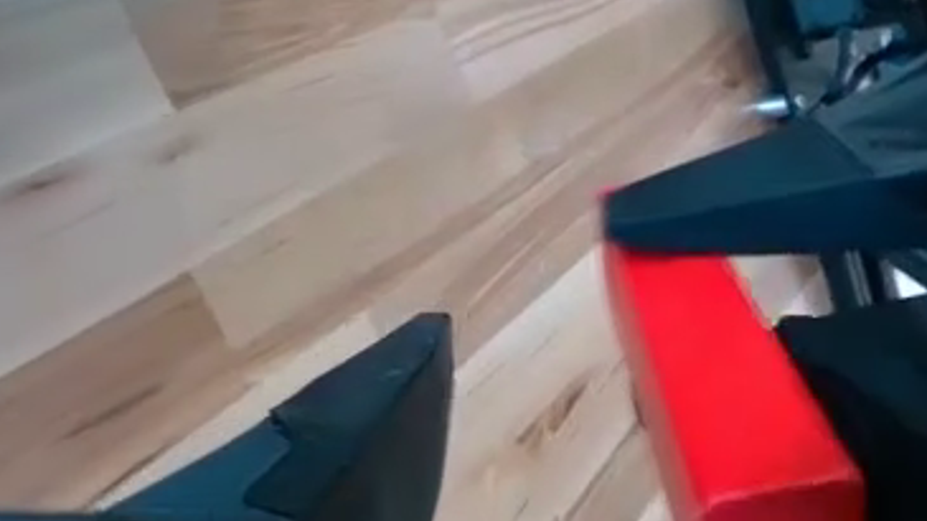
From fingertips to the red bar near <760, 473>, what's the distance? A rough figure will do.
4 centimeters
